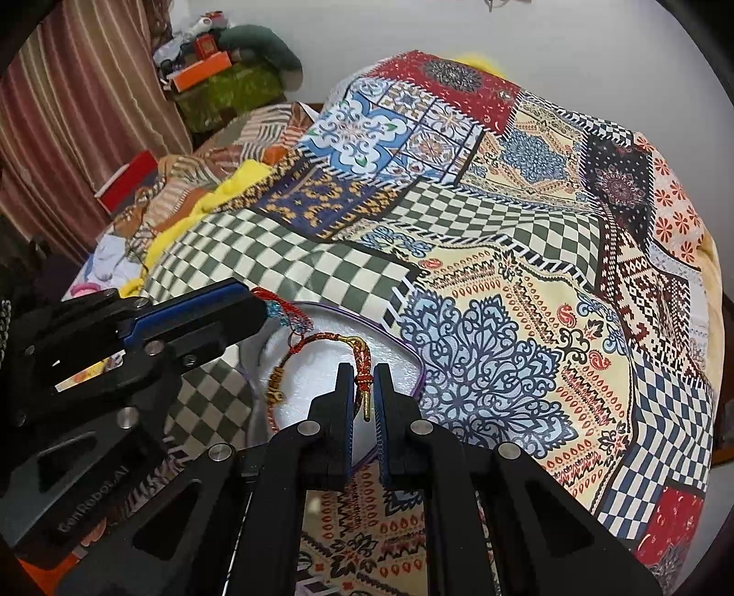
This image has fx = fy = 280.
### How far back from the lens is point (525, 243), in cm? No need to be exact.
19 cm

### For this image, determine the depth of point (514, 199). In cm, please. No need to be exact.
27 cm

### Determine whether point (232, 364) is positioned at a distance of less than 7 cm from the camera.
no

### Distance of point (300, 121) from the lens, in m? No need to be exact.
0.71 m

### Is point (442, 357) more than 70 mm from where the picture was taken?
yes

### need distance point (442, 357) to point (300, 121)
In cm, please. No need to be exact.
83 cm

